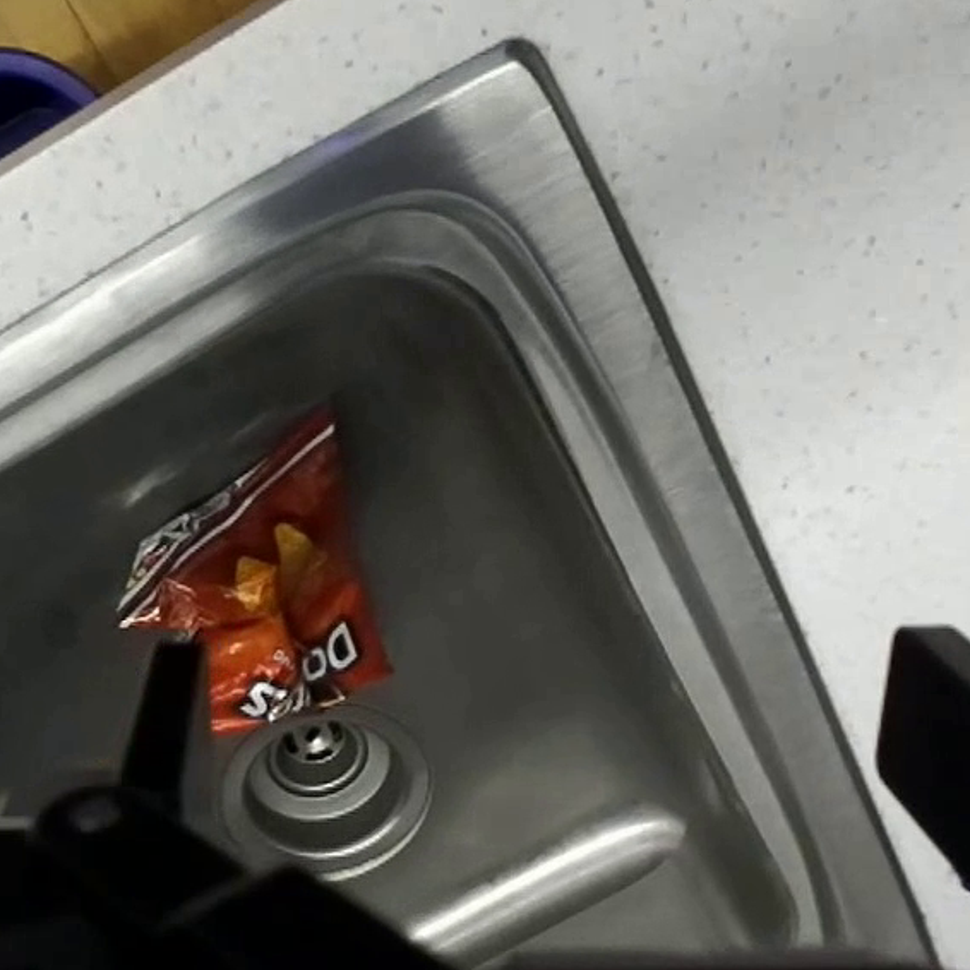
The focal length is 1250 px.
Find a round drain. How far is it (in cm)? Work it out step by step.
Position in the image: (326, 778)
Opposite edges: (226, 827), (420, 763)
Size in the image = sqrt((420 - 226)^2 + (827 - 763)^2) = 204 px
Physical size ≈ 11.3 cm
Distance = focal length * physical size / size in the image = 1250 * 11.3 / 204 = 69.2 cm
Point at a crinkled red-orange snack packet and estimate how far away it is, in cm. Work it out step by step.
Position in the image: (242, 581)
Opposite edges: (120, 606), (350, 553)
Size in the image = sqrt((350 - 120)^2 + (606 - 553)^2) = 236 px
Physical size ≈ 10.8 cm
Distance = focal length * physical size / size in the image = 1250 * 10.8 / 236 = 57.2 cm
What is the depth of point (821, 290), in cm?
43.9
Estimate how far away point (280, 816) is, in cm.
70.0
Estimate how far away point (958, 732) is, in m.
0.141
